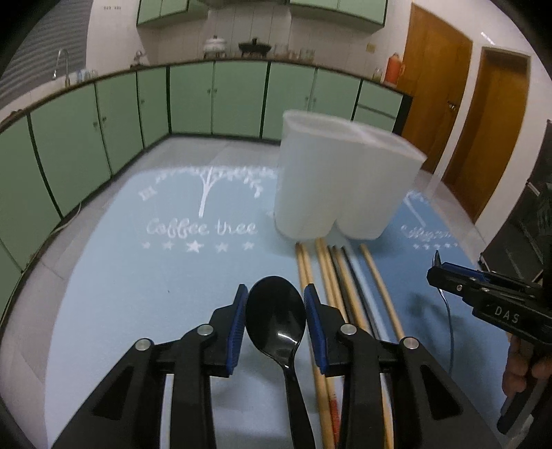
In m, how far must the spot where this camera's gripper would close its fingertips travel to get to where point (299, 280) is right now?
0.069

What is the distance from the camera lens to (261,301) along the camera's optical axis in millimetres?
110

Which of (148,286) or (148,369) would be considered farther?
(148,286)

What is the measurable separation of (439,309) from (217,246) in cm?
26.2

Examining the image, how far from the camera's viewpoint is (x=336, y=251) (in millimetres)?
225

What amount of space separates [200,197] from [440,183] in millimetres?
2700

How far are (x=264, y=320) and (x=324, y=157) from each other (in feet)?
0.428

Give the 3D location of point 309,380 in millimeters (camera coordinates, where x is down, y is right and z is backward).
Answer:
(108, 25, -130)

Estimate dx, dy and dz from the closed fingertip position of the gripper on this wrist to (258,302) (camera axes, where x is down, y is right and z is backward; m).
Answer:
(0.001, -0.009, 0.020)

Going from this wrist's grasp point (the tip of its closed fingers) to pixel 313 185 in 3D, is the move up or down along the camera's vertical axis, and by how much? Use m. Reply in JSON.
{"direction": "up", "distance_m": 0.079}

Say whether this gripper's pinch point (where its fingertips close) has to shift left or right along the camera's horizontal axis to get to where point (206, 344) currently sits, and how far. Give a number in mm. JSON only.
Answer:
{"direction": "left", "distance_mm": 27}

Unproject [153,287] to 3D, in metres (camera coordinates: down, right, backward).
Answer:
(0.048, -0.112, -0.166)

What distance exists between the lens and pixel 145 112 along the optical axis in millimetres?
1260

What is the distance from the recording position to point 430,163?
202.7cm

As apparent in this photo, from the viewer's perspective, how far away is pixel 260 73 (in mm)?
1309

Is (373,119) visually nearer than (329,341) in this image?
No

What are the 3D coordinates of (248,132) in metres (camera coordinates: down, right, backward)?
(-0.897, -0.240, -1.701)

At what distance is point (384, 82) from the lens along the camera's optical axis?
4.201 feet

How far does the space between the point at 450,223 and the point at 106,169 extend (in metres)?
2.613

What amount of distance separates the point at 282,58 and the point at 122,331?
1849 mm

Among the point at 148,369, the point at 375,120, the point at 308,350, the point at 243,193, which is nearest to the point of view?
the point at 148,369

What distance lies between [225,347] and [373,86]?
1.842 metres

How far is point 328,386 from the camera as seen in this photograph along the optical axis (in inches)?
4.90

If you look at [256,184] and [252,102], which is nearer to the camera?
[256,184]

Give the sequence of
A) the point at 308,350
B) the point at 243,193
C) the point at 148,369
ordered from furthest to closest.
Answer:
the point at 243,193
the point at 308,350
the point at 148,369

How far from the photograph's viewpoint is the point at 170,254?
196 mm

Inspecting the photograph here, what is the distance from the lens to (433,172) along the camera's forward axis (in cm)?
210.3
